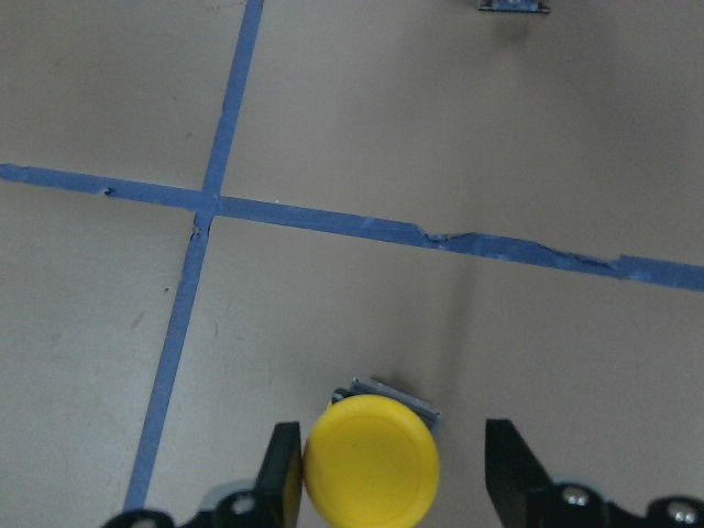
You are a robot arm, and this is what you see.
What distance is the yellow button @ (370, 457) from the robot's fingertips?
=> Around 0.007 m
